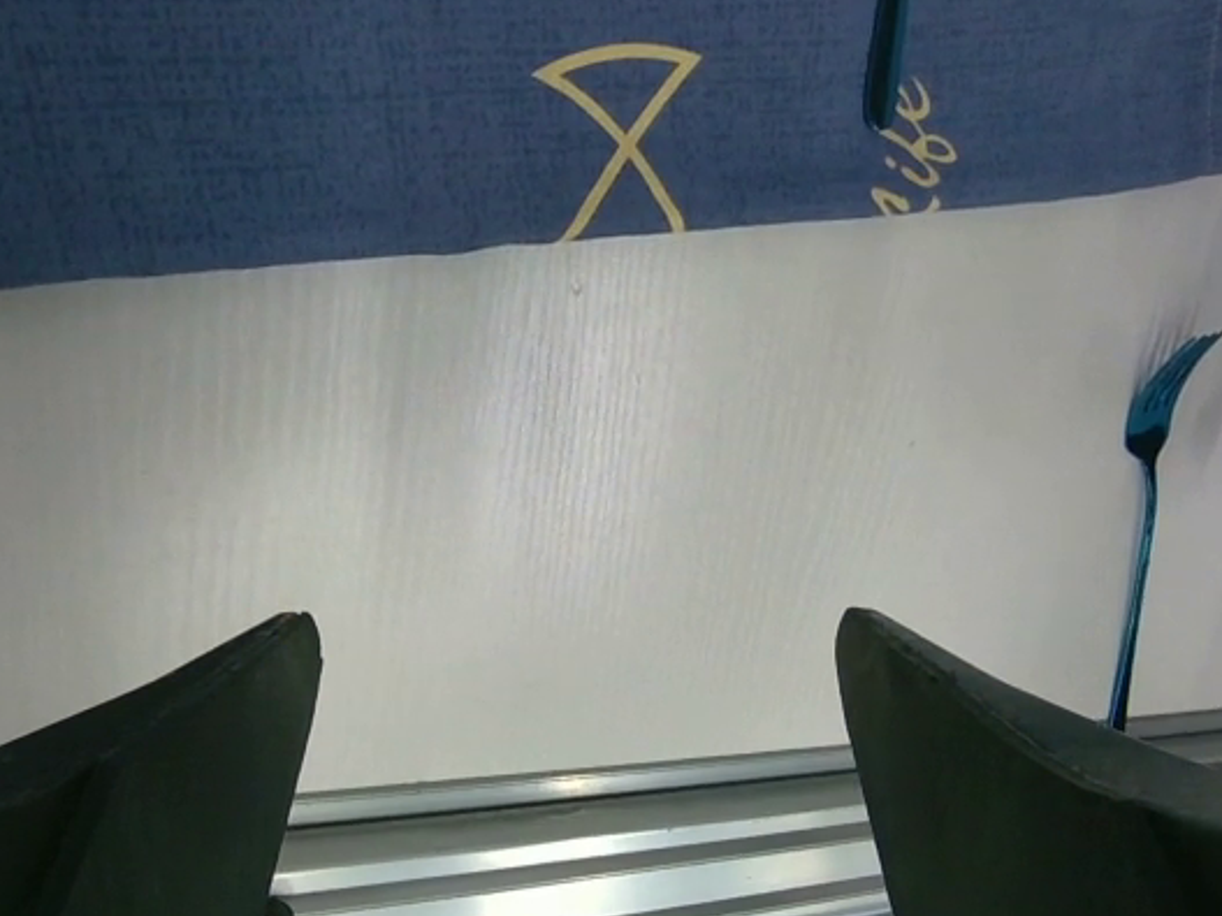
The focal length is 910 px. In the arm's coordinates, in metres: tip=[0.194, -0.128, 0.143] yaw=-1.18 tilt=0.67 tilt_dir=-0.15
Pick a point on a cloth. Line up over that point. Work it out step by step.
Cloth: pixel (395, 98)
Going straight down, the gripper lands at: (412, 457)
Offset right in the image ≈ 0.000 m
Offset up in the image ≈ 0.096 m
Image right, in the arm's axes = (cos(yaw), sin(yaw)) = (cos(-1.18), sin(-1.18)) = (0.381, -0.925)
Image up, in the arm's axes = (-sin(yaw), cos(yaw)) = (0.925, 0.381)
Move = offset right × image right + offset up × image up = 0.000 × (0.381, -0.925) + 0.096 × (0.925, 0.381) = (0.089, 0.037) m
Goal = tip + move = (0.194, -0.128) + (0.089, 0.037) = (0.283, -0.091) m
Length of the move = √(0.089² + 0.037²) = 0.096 m
Lined up before the move (within 0.02 m)? 0.096 ≥ 0.02, so no
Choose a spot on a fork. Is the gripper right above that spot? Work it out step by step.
Fork: pixel (1148, 439)
Going straight down, the gripper lands at: (412, 457)
Offset right in the image ≈ 0.304 m
Offset up in the image ≈ -0.021 m
Image right, in the arm's axes = (cos(yaw), sin(yaw)) = (cos(-1.18), sin(-1.18)) = (0.381, -0.925)
Image up, in the arm's axes = (-sin(yaw), cos(yaw)) = (0.925, 0.381)
Move = offset right × image right + offset up × image up = 0.304 × (0.381, -0.925) + (-0.021) × (0.925, 0.381) = (0.096, -0.289) m
Goal = tip + move = (0.194, -0.128) + (0.096, -0.289) = (0.290, -0.417) m
Length of the move = √(0.096² + (-0.289)²) = 0.305 m
Lined up (within 0.02 m)? 0.305 ≥ 0.02, so no
